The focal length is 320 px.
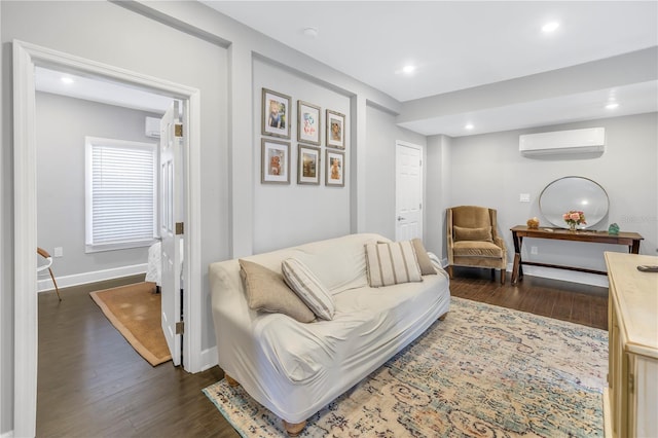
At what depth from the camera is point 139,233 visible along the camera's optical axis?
4.96 meters

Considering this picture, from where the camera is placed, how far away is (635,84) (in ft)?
9.50

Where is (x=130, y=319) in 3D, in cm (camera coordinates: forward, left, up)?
(318, 200, -101)

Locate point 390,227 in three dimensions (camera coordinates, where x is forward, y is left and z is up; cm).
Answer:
(448, -87, -12)

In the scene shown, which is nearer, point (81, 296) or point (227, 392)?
point (227, 392)

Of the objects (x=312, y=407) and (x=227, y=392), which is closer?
(x=312, y=407)

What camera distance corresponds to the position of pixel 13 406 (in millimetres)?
1572

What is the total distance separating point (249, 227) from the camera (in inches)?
98.7

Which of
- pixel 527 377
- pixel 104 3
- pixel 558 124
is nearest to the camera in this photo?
pixel 104 3

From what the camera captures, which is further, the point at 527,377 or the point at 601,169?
the point at 601,169

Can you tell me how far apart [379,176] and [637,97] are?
110 inches

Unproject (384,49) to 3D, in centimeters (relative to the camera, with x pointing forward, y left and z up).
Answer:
(285, -49, 152)

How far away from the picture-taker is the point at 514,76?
3418mm

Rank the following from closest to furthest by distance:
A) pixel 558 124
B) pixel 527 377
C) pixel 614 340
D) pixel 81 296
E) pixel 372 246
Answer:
1. pixel 614 340
2. pixel 527 377
3. pixel 372 246
4. pixel 81 296
5. pixel 558 124

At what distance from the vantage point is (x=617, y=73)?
2.93 meters

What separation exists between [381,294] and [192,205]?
158 centimetres

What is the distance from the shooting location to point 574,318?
10.7 feet

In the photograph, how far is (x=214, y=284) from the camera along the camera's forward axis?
2.16 meters

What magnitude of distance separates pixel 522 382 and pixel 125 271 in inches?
201

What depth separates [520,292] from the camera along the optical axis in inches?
162

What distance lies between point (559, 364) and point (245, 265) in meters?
2.44

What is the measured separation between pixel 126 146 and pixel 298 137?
326 centimetres

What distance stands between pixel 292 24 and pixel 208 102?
898 millimetres
